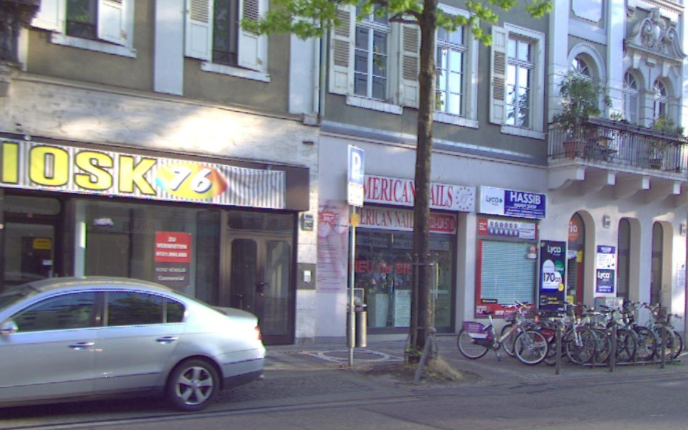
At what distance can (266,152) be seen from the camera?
14.3 m

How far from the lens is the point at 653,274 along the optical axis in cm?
2177

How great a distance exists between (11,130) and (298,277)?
5983 millimetres

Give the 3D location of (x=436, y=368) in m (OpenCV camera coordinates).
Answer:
(1.48, 2.36, 11.12)

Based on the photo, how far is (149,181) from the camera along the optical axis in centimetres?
1279

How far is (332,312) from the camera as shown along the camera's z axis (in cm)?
1521

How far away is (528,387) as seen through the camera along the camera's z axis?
10487 mm

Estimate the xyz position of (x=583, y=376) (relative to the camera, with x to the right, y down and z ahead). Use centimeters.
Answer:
(399, 259, 1161)

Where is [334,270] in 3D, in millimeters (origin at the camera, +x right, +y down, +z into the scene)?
(-225, 1166, 15302)

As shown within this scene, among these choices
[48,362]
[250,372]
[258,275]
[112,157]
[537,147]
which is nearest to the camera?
[48,362]

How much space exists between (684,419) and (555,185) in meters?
12.0

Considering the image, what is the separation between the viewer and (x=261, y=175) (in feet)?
46.0

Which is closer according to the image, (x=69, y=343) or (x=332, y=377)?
(x=69, y=343)

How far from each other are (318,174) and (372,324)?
3585 millimetres

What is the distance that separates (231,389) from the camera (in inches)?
359

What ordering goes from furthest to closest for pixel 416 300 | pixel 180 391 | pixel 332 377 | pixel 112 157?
pixel 112 157 → pixel 416 300 → pixel 332 377 → pixel 180 391

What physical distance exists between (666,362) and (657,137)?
334 inches

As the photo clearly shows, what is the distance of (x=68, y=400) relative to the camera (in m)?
8.02

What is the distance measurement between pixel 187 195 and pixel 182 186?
19cm

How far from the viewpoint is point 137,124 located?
12.9 metres

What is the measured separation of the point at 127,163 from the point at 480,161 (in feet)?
29.3

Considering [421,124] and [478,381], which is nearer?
[478,381]

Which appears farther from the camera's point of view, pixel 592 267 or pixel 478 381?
pixel 592 267
